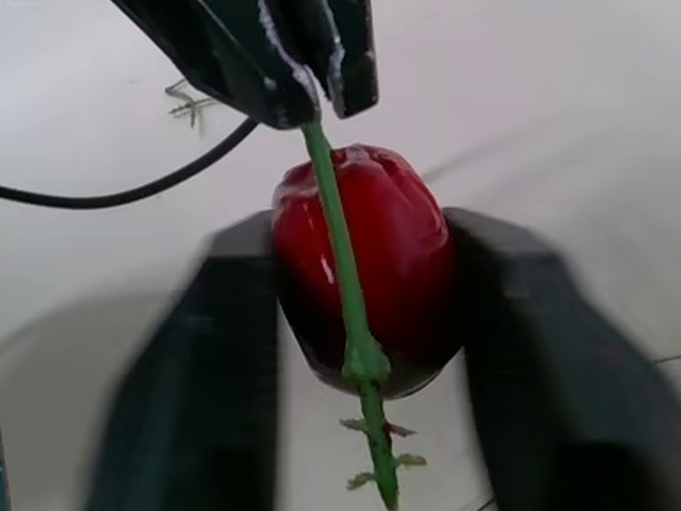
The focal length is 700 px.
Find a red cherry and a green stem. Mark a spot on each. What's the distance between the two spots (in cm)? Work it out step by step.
Red cherry: at (399, 233), depth: about 7.8 cm
Green stem: at (364, 361), depth: about 7.6 cm
Gap in the image plane: about 1.4 cm
Depth gap = 7.8 - 7.6 = 0.2 cm
Total distance = sqrt(gap in the image plane^2 + depth gap^2) = sqrt(1.4^2 + 0.2^2) = 1.4 cm
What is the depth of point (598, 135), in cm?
29.7
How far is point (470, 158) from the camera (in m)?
0.310
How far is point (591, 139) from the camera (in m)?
0.297
